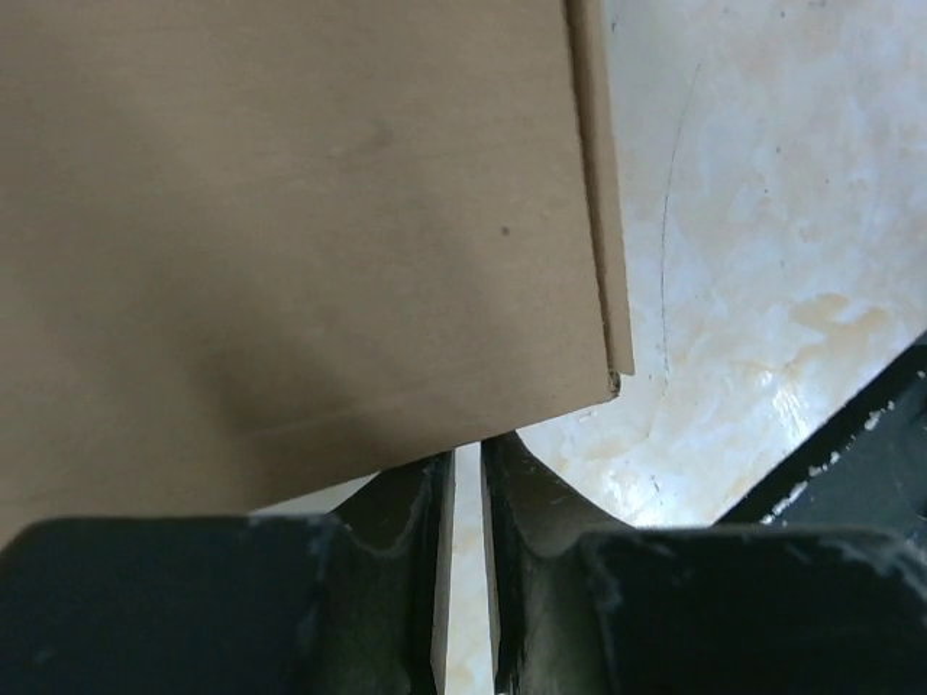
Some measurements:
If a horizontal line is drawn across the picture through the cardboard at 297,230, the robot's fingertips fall below it.
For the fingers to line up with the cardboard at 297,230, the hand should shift 28mm to the left.
